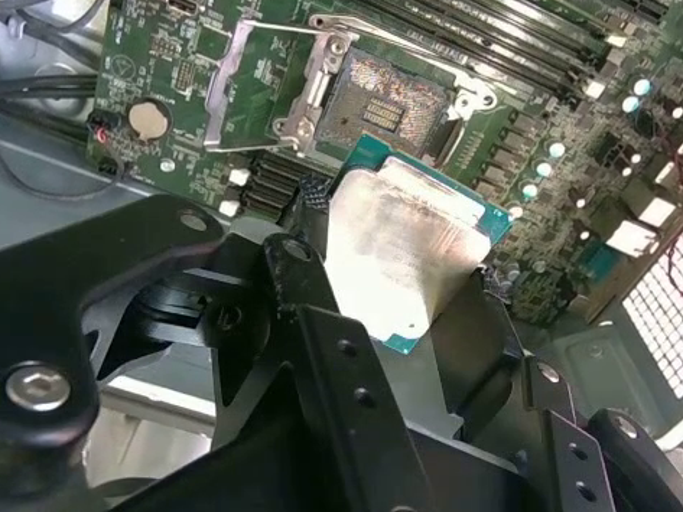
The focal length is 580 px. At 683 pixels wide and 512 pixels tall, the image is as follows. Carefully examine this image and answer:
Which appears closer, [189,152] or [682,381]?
[682,381]

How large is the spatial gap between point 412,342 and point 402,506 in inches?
3.77

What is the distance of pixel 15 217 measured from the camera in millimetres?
274

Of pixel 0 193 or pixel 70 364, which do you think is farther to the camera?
pixel 0 193

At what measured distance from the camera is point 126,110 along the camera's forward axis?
0.31m

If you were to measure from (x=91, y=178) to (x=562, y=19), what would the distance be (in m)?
0.26

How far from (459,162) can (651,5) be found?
11.4cm

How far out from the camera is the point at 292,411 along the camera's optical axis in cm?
8.1

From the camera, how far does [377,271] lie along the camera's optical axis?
0.15m

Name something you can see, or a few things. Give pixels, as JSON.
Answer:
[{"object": "silvery cpu cover", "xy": [225, 82]}]

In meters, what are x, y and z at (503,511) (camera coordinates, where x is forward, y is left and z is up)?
(0.078, -0.023, -0.036)

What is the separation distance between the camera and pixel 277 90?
0.988 ft

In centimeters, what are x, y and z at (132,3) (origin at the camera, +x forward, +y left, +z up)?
(28.2, 10.0, 12.1)

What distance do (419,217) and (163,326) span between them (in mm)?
66

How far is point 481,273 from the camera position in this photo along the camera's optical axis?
0.477 ft

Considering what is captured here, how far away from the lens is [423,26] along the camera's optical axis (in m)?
0.28

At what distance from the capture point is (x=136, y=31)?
288 mm

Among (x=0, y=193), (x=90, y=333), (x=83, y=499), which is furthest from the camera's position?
(x=0, y=193)
